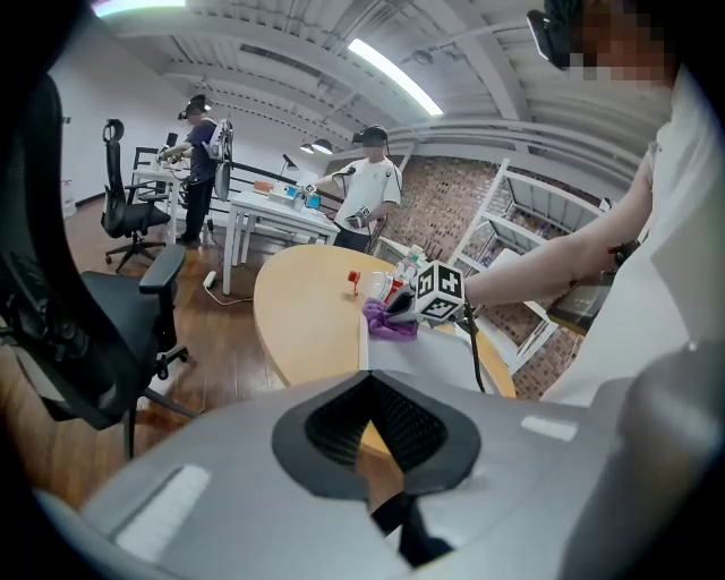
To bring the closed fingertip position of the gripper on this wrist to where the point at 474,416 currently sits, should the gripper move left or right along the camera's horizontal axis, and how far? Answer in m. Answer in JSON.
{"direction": "right", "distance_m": 0.035}

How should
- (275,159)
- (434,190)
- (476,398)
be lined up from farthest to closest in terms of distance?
(275,159)
(434,190)
(476,398)

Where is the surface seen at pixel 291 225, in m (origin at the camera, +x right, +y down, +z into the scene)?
(-0.511, -0.437, 1.108)

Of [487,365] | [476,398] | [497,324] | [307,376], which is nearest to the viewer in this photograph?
[476,398]

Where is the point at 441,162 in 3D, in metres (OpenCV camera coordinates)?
(1.165, -1.915, 2.129)

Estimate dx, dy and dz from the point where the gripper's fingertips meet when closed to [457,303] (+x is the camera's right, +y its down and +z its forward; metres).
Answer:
(0.142, -0.029, 0.147)

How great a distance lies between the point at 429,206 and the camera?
2.273m

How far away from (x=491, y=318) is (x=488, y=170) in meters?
1.810

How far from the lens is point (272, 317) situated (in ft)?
0.971

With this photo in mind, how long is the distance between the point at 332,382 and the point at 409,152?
3.568m

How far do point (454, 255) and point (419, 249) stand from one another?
0.998 meters

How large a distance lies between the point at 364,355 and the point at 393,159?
148.15 inches

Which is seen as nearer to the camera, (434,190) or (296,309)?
(296,309)

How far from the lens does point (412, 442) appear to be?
64 mm

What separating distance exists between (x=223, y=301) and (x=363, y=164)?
146.8cm

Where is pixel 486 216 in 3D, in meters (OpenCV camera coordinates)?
(0.971, -0.568, 1.136)

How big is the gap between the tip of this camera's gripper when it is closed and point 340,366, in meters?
0.191

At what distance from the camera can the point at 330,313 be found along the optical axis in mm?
390

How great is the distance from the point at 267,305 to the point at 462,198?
2.464 meters

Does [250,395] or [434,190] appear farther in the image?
[434,190]

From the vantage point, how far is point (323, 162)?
4350 mm

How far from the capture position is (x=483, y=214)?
1.155 meters

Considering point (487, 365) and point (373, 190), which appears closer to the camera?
point (487, 365)

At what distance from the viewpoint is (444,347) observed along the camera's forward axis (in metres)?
0.452

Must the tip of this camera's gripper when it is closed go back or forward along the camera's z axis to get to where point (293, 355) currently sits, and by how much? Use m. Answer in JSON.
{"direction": "forward", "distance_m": 0.142}

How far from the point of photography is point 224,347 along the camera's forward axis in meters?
0.818

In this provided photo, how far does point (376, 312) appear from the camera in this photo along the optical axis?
0.395m
